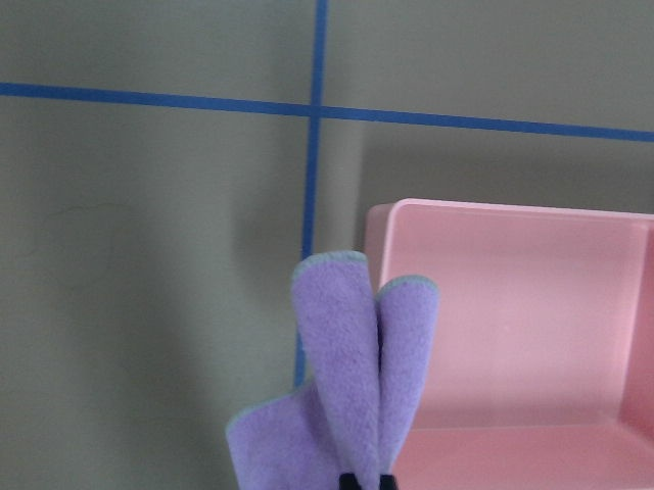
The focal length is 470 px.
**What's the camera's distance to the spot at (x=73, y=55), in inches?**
15 in

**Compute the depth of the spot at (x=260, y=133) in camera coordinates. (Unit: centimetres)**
42 cm

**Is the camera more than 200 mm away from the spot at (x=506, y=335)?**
Yes

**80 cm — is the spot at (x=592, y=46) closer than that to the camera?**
Yes

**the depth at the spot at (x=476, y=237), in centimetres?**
46 cm

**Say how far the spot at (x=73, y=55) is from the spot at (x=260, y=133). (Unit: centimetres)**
16 cm

